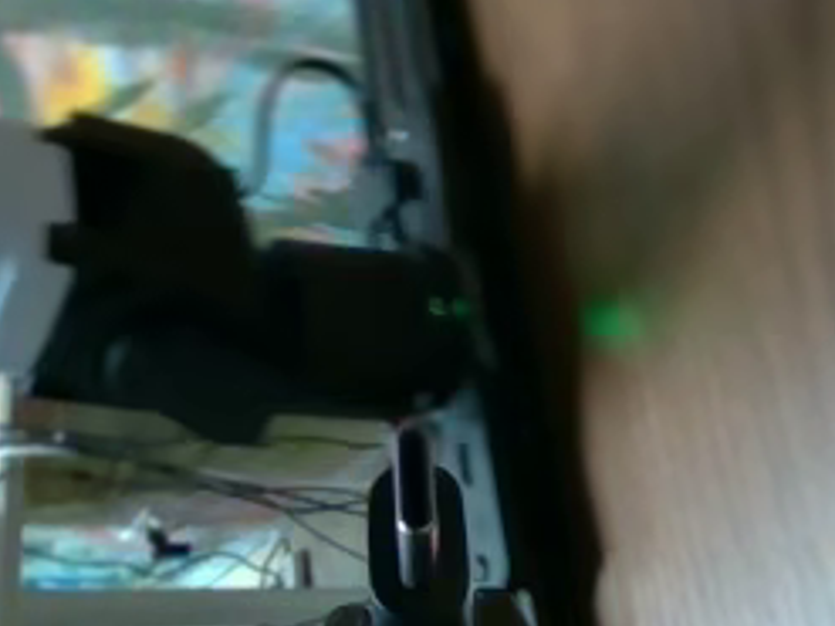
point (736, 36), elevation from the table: 0.0 inches
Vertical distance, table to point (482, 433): 0.9 inches
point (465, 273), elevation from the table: 0.9 inches
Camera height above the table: 8.7 inches
